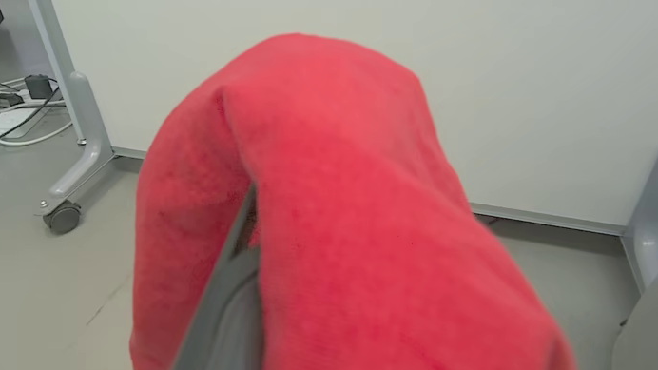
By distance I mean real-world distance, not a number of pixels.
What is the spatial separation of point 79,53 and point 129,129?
0.167 m

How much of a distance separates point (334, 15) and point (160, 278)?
1.900ft

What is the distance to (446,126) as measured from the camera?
0.699 meters

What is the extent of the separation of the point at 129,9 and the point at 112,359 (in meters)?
0.537

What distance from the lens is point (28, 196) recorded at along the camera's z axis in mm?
926

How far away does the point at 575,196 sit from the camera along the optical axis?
717 mm

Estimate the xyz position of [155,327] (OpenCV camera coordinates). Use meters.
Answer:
(-0.049, 0.040, 0.129)

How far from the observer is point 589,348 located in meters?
0.662

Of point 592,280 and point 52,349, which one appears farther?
point 592,280

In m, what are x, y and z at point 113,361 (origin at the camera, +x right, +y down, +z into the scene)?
(-0.302, 0.248, 0.635)

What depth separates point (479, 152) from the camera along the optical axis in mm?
712

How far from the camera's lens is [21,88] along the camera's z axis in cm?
127.1

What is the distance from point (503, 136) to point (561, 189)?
125 mm

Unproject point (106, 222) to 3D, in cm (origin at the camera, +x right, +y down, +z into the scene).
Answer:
(-42.6, 7.1, 86.0)

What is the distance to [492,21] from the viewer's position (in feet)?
1.943

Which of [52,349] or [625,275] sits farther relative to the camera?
[625,275]

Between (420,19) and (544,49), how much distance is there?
0.158 meters

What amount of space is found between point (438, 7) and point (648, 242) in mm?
459

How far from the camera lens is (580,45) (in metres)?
0.584

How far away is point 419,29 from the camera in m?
0.620
